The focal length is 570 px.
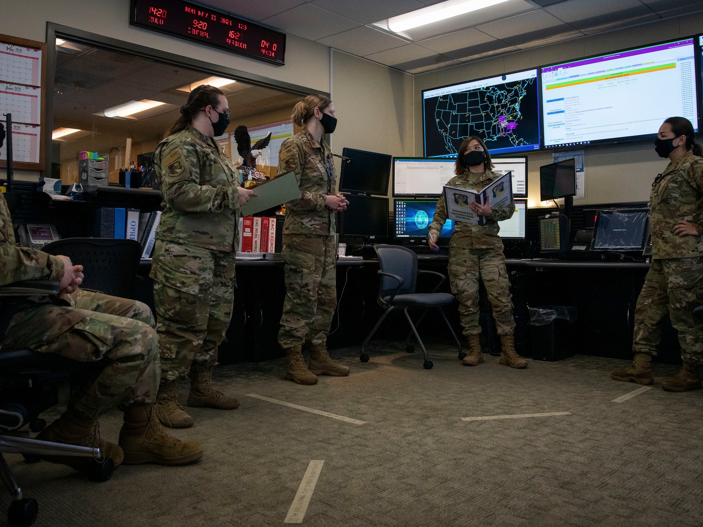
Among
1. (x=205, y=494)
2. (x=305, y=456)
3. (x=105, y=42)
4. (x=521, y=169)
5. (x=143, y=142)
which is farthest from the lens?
(x=143, y=142)

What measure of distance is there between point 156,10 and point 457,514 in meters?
3.63

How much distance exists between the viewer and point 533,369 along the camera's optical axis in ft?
12.3

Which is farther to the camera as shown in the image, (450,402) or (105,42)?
(105,42)

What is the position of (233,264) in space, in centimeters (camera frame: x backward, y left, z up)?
(-258, 53, 0)

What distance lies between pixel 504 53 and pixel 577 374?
3041 mm

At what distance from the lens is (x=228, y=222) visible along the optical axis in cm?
248

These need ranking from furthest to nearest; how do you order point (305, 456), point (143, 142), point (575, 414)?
point (143, 142), point (575, 414), point (305, 456)

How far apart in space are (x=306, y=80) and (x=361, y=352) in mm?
2359

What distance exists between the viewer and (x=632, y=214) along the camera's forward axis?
4232 mm

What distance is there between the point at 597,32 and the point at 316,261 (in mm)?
3221

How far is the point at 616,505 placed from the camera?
62.9 inches

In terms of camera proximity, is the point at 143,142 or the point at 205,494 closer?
the point at 205,494

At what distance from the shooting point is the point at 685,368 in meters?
3.14

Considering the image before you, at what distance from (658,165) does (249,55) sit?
324cm

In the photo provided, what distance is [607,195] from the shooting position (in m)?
4.68

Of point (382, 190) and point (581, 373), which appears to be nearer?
point (581, 373)

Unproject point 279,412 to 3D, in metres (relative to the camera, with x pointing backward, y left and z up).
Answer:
(-2.60, 0.33, -0.68)

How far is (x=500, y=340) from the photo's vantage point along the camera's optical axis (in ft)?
13.8

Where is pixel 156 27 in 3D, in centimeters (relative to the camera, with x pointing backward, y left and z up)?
(-380, 130, 158)

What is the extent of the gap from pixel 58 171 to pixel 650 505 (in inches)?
133

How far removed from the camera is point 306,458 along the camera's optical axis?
6.51 feet

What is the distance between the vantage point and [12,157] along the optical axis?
10.1 feet
